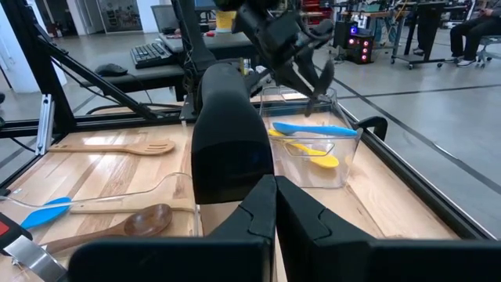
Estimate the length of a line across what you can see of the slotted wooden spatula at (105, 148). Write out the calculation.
True size ~ 28.5 cm
Endpoints: (52, 151), (174, 146)
Size in the image = sqrt((174 - 52)**2 + (151 - 146)**2) = 122 px
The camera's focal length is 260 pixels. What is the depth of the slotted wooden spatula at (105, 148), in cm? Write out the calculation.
Depth = focal length * true size / size in the image = 260 * 28.5 / 122 = 60.7 cm
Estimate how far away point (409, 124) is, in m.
2.49
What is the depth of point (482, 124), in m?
2.44
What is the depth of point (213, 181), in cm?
16.4
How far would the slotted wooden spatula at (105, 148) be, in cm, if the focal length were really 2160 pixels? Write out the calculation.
Depth = focal length * true size / size in the image = 2160 * 28.5 / 122 = 504.6 cm
